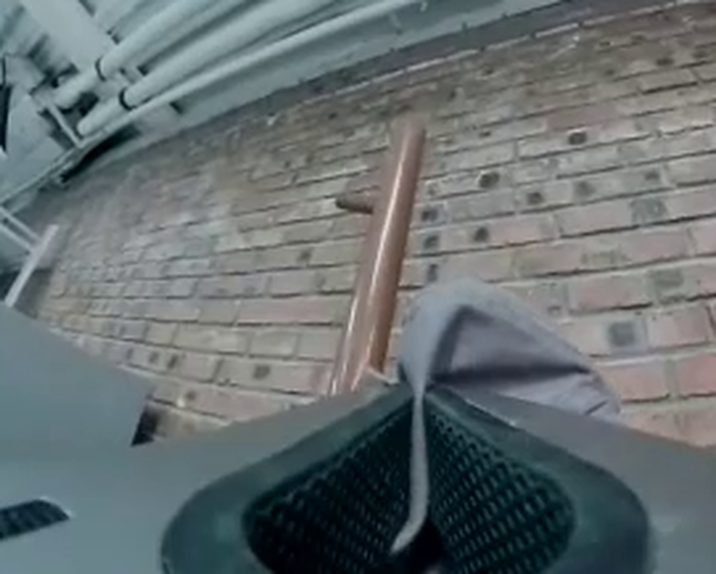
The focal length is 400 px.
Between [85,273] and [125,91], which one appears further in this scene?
[125,91]

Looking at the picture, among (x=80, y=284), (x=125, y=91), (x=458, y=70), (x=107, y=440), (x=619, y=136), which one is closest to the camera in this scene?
(x=619, y=136)

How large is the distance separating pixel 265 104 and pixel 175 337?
886 mm

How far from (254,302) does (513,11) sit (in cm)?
103.8

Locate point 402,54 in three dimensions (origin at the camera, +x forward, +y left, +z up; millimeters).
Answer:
(1054, -124, 693)

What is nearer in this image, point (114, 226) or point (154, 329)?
point (154, 329)

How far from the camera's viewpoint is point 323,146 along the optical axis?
0.981 m

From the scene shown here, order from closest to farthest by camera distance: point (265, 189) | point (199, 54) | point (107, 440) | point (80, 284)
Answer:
point (107, 440) → point (265, 189) → point (199, 54) → point (80, 284)

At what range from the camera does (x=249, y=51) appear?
1158mm

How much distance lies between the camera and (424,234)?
0.676 metres

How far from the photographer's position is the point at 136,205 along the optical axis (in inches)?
56.24

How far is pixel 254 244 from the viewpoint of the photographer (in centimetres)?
90.3

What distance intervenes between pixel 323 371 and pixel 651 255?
509 mm

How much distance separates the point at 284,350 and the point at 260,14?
3.207ft

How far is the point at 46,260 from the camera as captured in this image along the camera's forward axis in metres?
1.596

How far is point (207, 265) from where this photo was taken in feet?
3.147

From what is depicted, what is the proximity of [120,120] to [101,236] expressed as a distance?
0.565 m

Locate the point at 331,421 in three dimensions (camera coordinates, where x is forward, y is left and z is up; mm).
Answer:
(100, 7, -33)

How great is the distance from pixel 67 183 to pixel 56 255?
3.178 ft

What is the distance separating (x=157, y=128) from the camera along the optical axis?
185.9 cm

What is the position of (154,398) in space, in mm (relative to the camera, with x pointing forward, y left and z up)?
(818, 418, -240)

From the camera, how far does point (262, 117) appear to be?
1.274 metres

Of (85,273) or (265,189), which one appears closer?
(265,189)
